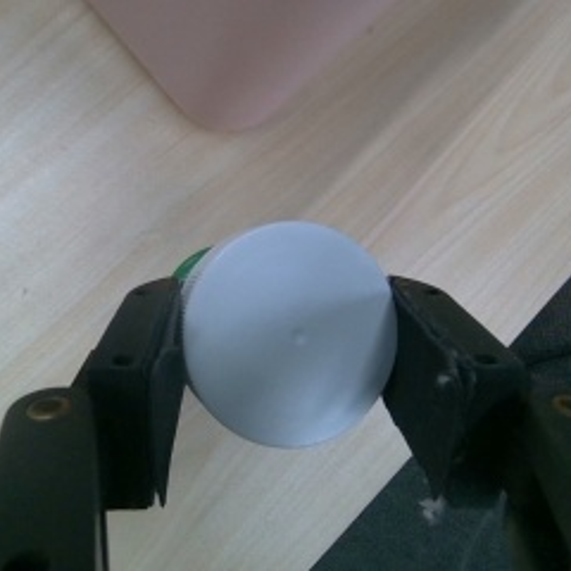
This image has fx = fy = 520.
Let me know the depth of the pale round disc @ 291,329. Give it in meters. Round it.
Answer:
The depth is 0.09 m.
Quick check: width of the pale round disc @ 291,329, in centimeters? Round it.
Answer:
Just about 4 cm.
